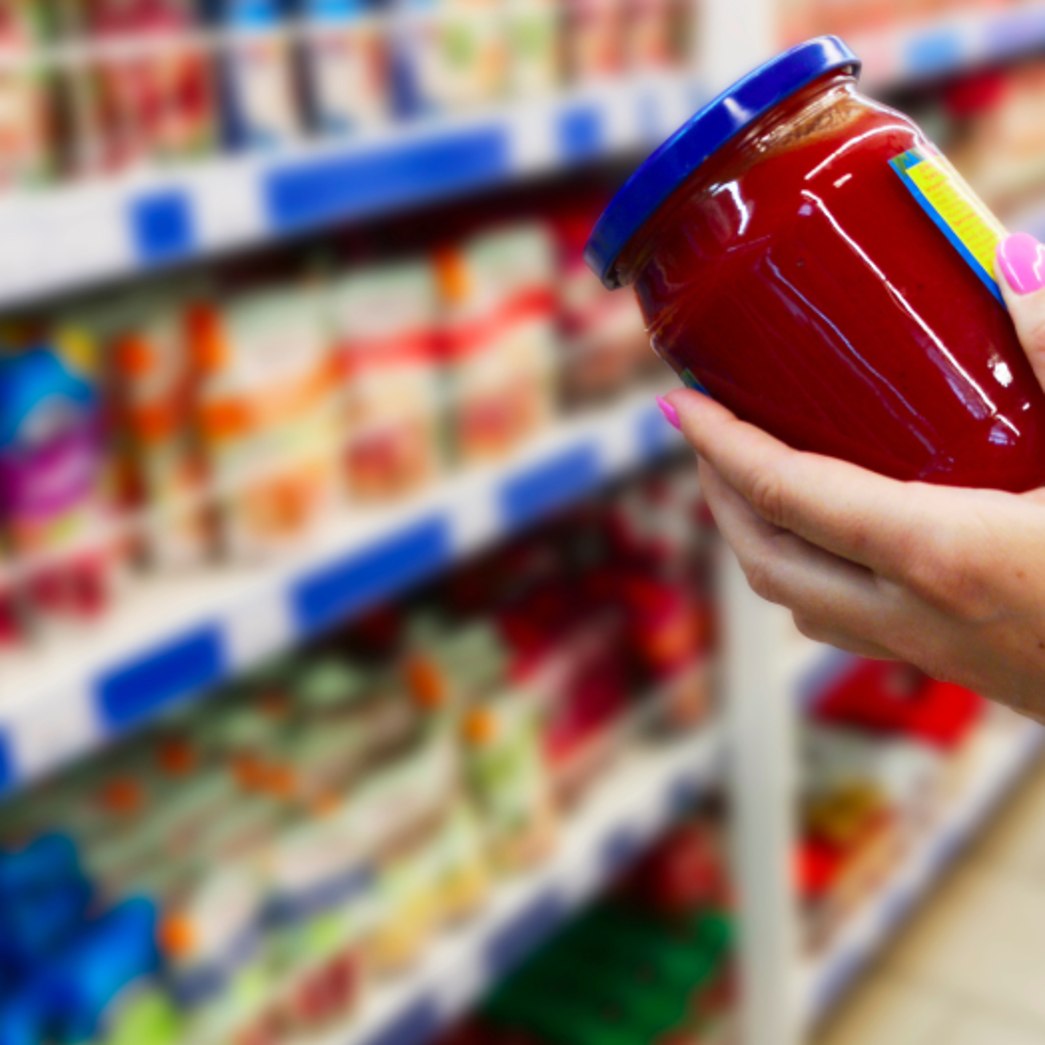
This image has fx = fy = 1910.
Query: how long the blue jar lid at (708, 142) in real life
Tell me briefly.
Result: Somewhere around 7.8 centimetres.
